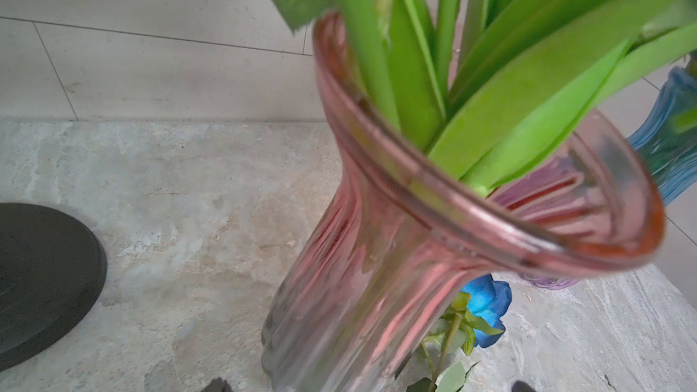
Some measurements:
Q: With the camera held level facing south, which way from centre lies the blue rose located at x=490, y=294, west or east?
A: West.
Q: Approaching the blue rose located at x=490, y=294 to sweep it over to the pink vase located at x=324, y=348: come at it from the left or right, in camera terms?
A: Right.
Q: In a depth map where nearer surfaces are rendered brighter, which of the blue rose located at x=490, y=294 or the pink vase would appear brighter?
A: The pink vase.
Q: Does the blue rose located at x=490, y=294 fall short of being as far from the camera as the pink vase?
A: No.
